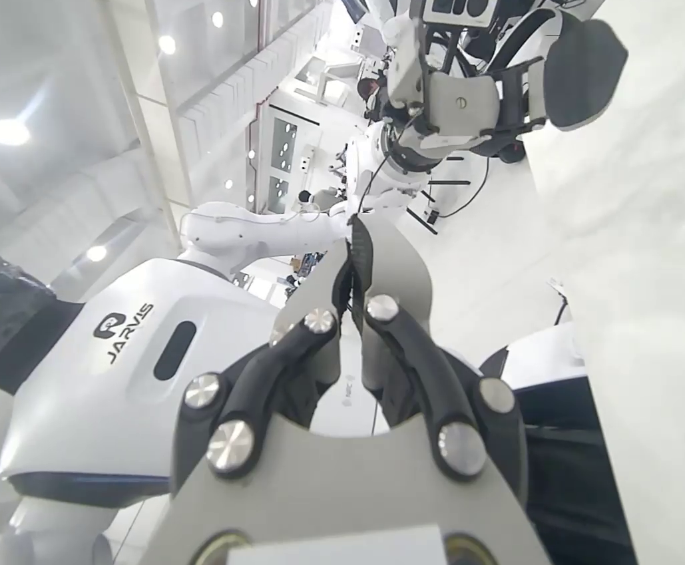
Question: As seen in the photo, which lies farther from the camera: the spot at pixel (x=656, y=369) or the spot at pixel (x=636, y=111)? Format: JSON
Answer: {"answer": "spot at pixel (x=636, y=111)"}

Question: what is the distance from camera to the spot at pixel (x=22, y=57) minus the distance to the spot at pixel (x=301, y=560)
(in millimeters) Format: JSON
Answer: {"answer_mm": 2612}

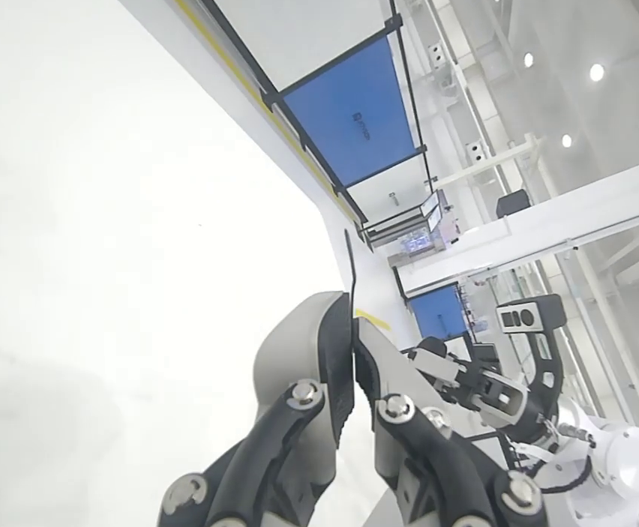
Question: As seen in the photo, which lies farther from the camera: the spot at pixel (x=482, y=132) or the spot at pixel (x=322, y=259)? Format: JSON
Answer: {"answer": "spot at pixel (x=482, y=132)"}

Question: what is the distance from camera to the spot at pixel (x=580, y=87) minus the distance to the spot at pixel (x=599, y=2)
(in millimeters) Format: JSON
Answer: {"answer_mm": 459}

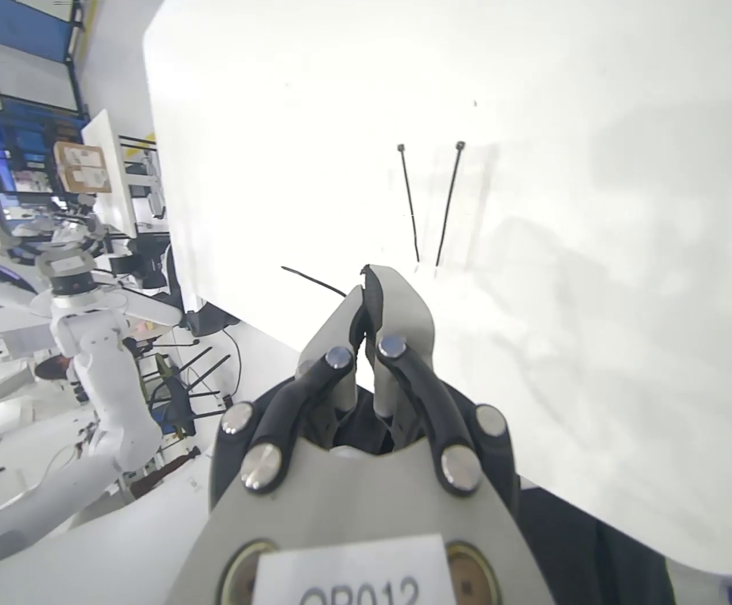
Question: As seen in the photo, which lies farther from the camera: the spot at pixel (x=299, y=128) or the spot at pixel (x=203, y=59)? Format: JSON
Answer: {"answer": "spot at pixel (x=203, y=59)"}

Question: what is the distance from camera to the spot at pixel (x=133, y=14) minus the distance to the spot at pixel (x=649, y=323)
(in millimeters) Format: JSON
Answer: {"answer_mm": 1774}

